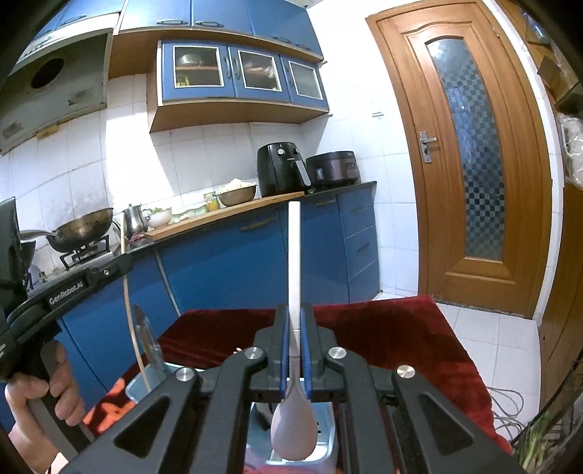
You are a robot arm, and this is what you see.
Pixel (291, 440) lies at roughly 9.3cm from the camera.
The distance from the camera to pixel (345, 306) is 42.1cm.
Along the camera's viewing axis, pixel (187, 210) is 101.2cm out.
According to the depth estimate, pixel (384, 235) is 137.8cm from the camera.
